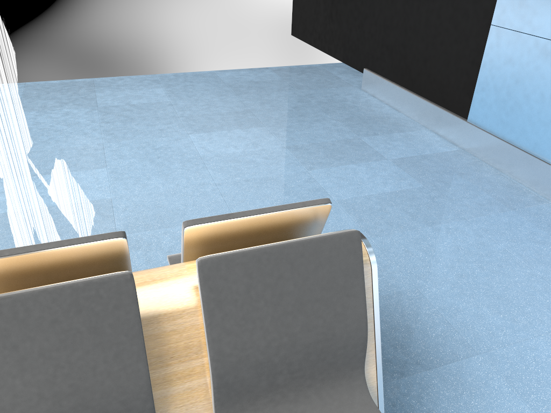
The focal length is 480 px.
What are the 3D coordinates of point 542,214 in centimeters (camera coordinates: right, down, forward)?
(184, 6, 329)

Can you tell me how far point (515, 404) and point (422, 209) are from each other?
1.56 m

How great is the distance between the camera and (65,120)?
14.9 feet

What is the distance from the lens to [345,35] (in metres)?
6.59

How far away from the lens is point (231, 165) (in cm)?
379

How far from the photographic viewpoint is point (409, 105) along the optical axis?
486 centimetres

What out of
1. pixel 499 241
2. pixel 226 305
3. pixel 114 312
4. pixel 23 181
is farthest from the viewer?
pixel 499 241

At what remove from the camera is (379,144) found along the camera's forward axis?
4.27 metres

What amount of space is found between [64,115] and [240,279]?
13.2 ft

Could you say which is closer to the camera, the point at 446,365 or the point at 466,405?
the point at 466,405

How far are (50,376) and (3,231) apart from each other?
2.08 meters

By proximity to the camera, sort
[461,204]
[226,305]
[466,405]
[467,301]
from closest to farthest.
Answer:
[226,305]
[466,405]
[467,301]
[461,204]

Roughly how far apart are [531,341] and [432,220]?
3.53ft

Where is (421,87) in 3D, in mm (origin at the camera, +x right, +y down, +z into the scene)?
(1596, -1307, 5233)

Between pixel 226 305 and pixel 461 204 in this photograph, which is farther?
pixel 461 204

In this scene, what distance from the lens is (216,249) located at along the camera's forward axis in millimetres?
1557

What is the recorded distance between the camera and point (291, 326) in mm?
1374

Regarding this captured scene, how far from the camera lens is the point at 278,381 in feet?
4.63

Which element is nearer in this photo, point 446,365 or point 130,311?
point 130,311

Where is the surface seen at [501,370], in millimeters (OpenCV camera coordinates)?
(1000, 724, 2108)

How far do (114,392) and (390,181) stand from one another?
283 centimetres

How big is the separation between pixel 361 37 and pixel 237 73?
1.69m

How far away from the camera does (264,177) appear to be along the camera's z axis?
3635mm
